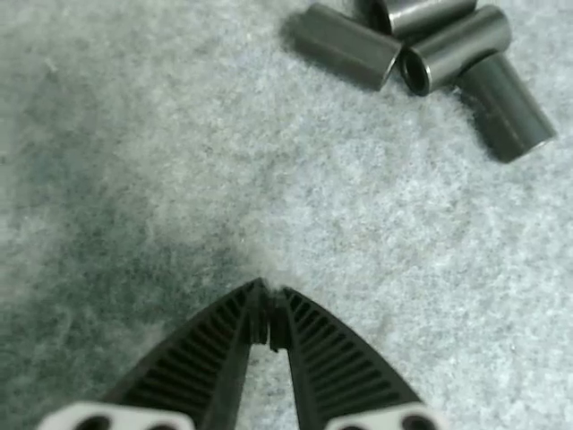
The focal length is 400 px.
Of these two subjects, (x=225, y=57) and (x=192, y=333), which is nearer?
(x=192, y=333)

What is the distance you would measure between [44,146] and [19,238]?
0.033m

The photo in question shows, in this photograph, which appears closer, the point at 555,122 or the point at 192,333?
the point at 192,333

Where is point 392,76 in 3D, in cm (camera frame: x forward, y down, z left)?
(14.8, -5.1, -3.5)

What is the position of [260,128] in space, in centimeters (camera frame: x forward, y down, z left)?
(14.5, -3.1, 1.3)

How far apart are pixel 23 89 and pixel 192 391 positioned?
0.425 feet

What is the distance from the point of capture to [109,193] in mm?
141

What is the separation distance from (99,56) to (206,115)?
0.045m

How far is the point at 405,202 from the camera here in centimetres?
14.2

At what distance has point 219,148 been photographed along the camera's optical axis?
14.4cm

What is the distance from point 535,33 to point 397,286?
0.359ft

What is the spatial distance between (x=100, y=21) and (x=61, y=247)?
0.277 ft

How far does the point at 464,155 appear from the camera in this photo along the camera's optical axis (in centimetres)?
14.5

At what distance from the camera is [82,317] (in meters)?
0.134

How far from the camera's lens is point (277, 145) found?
14.4 cm

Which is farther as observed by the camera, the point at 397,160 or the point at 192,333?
the point at 397,160

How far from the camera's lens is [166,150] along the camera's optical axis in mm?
144

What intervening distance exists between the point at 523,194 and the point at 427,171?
0.035 metres

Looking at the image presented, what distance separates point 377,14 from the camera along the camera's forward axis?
0.482 ft

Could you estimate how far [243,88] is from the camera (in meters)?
0.148

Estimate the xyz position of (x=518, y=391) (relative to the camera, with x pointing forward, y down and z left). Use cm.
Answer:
(13.3, 5.8, -7.3)
